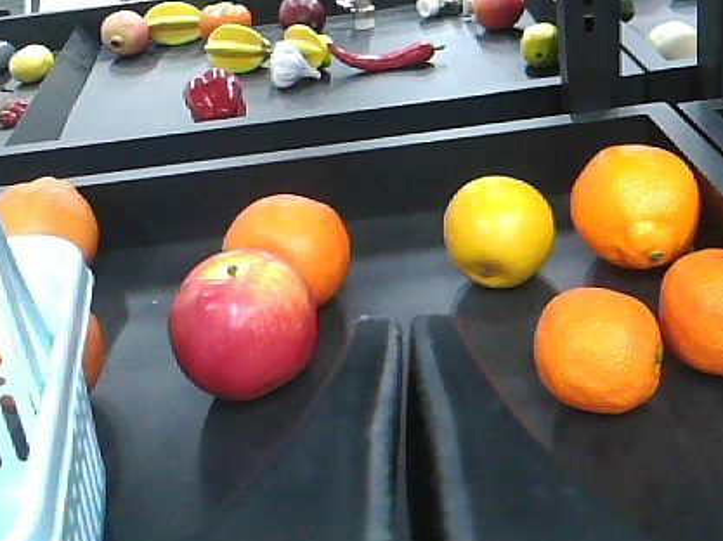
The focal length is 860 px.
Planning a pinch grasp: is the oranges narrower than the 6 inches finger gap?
Yes
